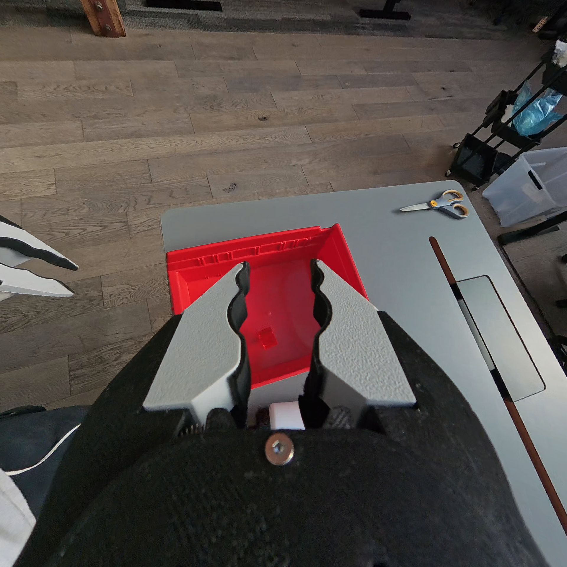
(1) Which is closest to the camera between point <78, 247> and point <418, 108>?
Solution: Point <78, 247> is in front.
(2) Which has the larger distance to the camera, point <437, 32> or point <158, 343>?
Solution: Point <437, 32>, by depth.
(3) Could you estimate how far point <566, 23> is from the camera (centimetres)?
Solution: The depth is 301.2 cm.
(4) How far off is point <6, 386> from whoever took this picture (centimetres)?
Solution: The depth is 93.5 cm.
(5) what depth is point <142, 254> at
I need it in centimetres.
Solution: It's 119.3 cm away.
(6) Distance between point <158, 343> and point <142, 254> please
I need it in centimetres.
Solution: The distance is about 130.6 cm.
